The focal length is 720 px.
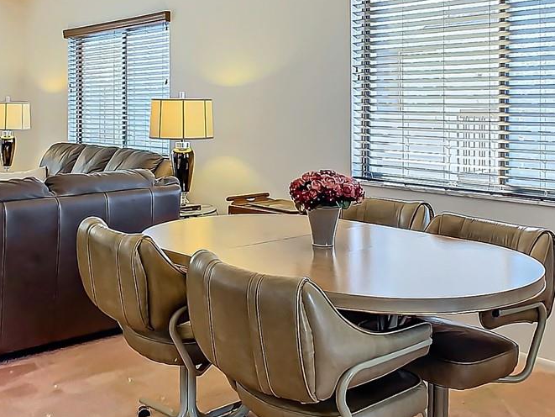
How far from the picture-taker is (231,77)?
207 inches

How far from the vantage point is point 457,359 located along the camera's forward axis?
7.82 ft

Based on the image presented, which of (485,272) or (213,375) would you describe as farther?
(213,375)

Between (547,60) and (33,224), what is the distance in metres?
2.66

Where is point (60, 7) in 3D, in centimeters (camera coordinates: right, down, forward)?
(-232, -215, 732)

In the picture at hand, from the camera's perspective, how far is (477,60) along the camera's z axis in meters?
3.79

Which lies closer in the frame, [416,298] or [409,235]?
[416,298]

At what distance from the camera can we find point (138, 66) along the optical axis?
6.30 m

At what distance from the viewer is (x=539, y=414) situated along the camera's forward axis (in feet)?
10.4

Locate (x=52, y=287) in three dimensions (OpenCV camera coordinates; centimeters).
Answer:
(-116, 39, 370)

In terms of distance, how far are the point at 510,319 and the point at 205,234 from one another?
1.18 meters

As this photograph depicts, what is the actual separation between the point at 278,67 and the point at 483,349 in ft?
9.47

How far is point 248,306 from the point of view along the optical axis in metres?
1.93

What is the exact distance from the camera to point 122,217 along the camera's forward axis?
12.9 ft

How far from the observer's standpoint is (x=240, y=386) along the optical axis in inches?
85.5

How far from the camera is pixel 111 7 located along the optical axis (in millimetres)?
6517

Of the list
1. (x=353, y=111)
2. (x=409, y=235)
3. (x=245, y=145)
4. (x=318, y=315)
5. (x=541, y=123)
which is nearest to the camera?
(x=318, y=315)

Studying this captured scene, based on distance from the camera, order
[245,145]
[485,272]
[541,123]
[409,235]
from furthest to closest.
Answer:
[245,145] → [541,123] → [409,235] → [485,272]

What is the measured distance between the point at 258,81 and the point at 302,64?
47 cm

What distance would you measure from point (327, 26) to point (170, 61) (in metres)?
1.85

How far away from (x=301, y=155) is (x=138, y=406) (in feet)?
7.03

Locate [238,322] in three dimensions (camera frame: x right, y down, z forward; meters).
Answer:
(-0.11, 0.29, 1.97)
